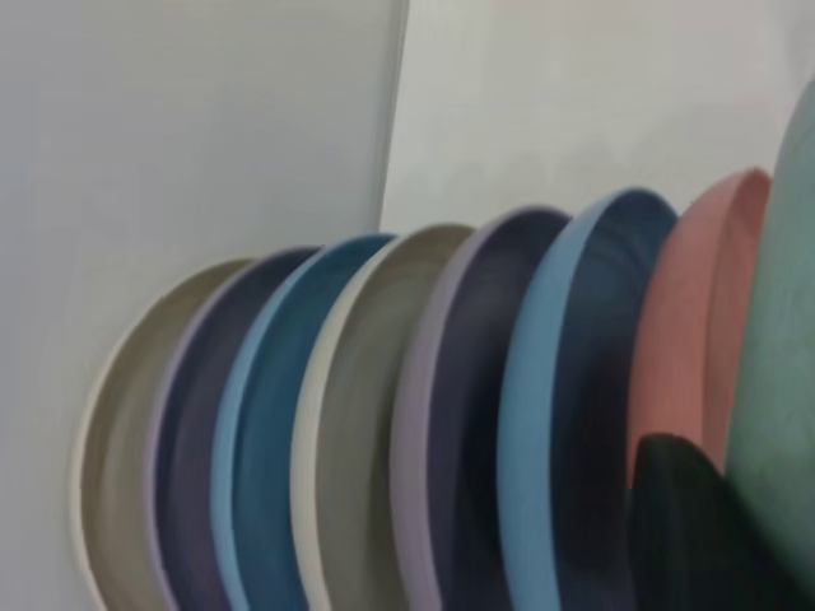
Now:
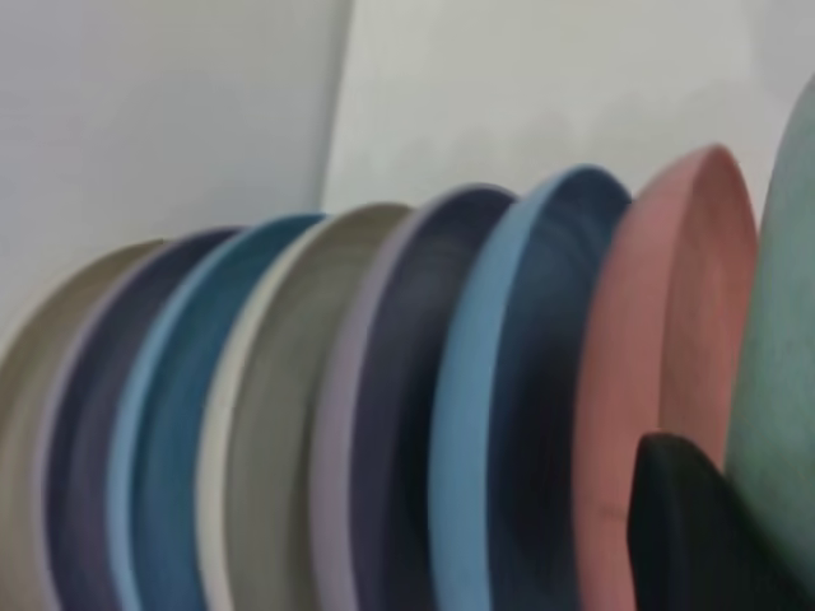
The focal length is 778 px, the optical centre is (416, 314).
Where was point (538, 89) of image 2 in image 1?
[583, 115]
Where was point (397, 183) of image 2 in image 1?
[452, 207]
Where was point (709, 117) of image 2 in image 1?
[749, 139]
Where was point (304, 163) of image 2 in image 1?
[363, 188]
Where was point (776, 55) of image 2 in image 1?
[812, 78]
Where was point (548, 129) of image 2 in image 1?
[594, 152]
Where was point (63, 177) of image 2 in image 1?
[148, 211]
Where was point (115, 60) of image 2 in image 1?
[192, 102]
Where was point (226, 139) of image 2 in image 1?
[291, 169]
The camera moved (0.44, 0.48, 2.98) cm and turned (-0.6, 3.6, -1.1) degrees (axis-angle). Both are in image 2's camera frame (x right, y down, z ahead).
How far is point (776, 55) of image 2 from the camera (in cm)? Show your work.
In image 1: (812, 78)
Lens distortion: small
Corrected for the turn = (812, 78) rotated by (0.6, -3.6, 1.1) degrees = (758, 83)
Disparity in y = 83 - 55 = 28 px
Pixels from centre = 83 - 314 = -231 px
Depth = (focal length * move down - pixels from centre * move ahead) / disparity = (778 * 0.48 - (-231) * 2.98) / 28 = (373.44 - (-688.38)) / 28 = 1061.82 / 28 = 37.9 cm
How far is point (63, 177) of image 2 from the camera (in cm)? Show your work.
In image 1: (148, 211)
Lens distortion: small
Corrected for the turn = (148, 211) rotated by (0.6, -3.6, 1.1) degrees = (94, 194)
Disparity in x = 94 - 63 = 31 px
Pixels from centre = 94 - 416 = -322 px
Depth = (focal length * move right - pixels from centre * move ahead) / disparity = (778 * 0.44 - (-322) * 2.98) / 31 = (342.32 - (-959.56)) / 31 = 1301.88 / 31 = 42.0 cm
